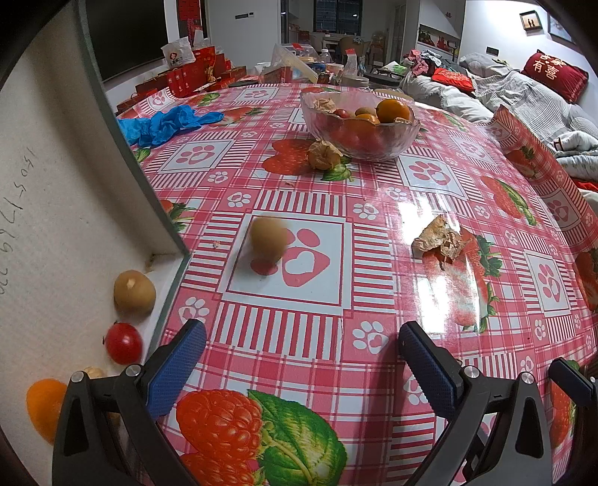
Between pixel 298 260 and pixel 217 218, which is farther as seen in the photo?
pixel 217 218

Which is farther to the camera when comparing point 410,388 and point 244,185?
point 244,185

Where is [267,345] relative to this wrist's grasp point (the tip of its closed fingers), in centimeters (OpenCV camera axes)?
(-1.7, 1.0, -2.1)

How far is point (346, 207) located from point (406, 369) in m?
0.118

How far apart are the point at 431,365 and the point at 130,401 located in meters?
0.109

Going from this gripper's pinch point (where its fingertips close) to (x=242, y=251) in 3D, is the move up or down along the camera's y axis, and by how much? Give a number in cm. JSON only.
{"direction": "up", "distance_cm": 3.7}

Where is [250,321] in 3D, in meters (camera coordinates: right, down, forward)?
(-0.027, 0.035, 0.117)

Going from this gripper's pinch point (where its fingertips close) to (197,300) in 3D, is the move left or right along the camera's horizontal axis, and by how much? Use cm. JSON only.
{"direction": "left", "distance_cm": 6.0}

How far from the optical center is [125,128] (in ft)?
0.885

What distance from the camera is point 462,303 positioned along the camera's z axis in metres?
0.120

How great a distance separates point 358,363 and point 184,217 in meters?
0.157

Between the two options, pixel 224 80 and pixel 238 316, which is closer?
pixel 238 316

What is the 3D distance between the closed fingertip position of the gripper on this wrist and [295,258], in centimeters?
3.5

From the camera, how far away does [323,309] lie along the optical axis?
0.121 metres

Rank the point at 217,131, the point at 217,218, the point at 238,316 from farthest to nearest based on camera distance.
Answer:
the point at 217,131
the point at 217,218
the point at 238,316

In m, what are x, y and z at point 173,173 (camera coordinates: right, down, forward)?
(-0.133, -0.086, 0.202)

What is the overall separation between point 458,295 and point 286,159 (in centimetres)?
18.7

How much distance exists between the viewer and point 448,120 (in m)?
0.331

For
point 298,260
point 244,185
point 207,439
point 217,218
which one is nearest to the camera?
point 207,439

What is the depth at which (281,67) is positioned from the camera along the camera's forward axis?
497 millimetres

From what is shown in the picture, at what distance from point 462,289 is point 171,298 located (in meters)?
0.185

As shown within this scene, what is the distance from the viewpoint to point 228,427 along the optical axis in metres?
0.083

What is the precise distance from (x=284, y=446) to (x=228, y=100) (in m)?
0.489

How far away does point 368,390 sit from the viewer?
0.095m

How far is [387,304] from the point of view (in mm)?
122

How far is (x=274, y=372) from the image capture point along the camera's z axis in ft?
0.332

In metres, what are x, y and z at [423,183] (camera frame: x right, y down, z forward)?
(0.117, -0.070, 0.192)
